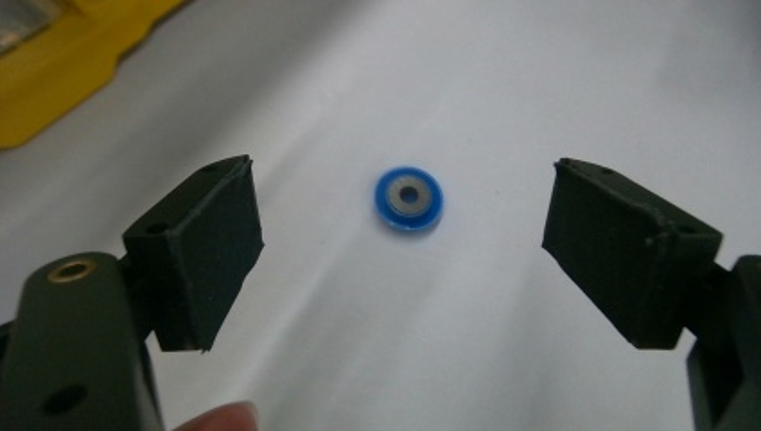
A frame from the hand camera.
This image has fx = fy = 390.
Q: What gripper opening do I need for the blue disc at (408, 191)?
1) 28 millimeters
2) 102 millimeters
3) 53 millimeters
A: 1
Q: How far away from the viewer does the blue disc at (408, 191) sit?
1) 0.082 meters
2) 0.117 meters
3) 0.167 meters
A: 3
